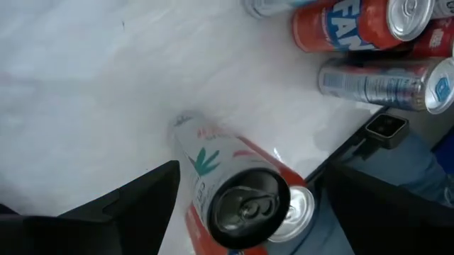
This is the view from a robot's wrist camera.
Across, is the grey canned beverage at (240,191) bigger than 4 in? no
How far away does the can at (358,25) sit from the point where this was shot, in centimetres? 19.7 cm
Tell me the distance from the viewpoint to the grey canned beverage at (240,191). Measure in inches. 5.2 in
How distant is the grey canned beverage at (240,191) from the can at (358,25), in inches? 7.0 in
